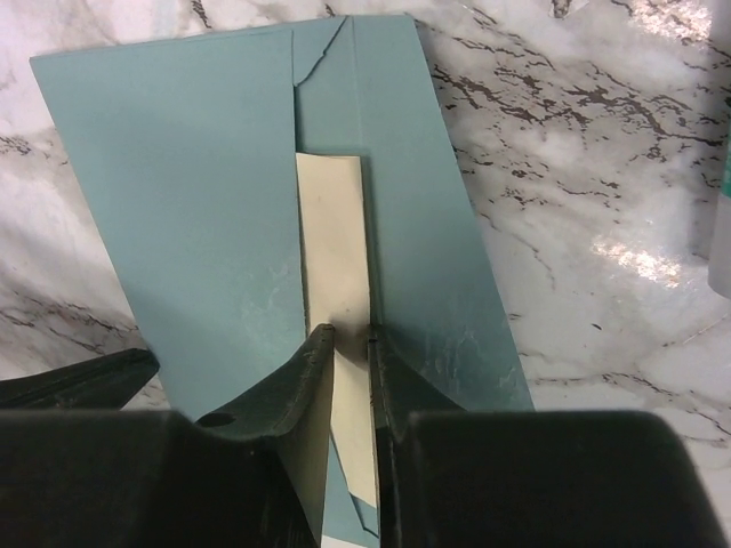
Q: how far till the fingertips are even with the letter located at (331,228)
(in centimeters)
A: 1.6 centimeters.
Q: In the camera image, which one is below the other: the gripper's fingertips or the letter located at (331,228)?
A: The gripper's fingertips.
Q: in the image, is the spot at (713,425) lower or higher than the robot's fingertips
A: Lower.
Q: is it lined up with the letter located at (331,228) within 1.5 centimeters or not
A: Nope.
